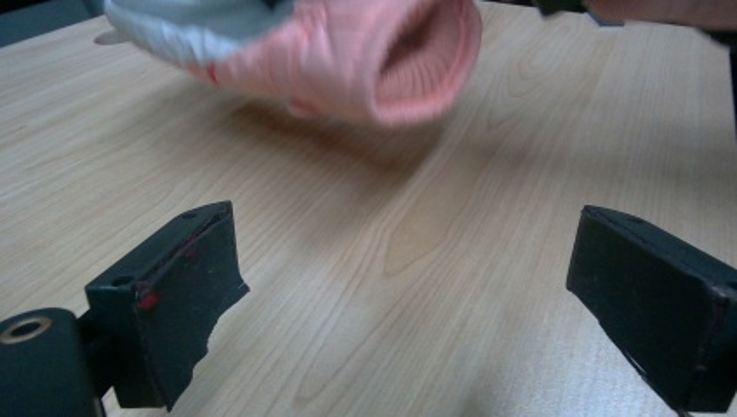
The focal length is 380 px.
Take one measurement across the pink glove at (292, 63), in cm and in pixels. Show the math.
Actual size ≈ 15.3 cm
Endpoints: (174, 63), (473, 63)
Size in the image = 473 − 174 = 299 px
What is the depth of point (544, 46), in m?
0.326
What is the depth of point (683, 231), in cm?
17.1
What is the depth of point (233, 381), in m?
0.130
